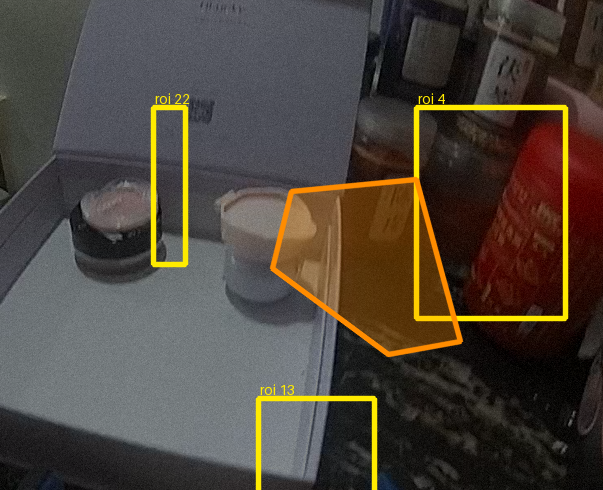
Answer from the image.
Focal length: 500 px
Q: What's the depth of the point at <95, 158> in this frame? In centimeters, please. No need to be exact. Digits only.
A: 35
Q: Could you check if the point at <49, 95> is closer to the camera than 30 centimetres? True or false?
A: false
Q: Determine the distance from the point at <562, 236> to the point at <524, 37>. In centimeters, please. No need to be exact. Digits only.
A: 14
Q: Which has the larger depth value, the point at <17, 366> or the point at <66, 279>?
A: point at <66, 279>
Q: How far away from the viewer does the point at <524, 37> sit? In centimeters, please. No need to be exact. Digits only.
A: 31
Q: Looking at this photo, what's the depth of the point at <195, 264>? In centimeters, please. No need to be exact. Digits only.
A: 36
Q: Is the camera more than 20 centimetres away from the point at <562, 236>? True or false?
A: true
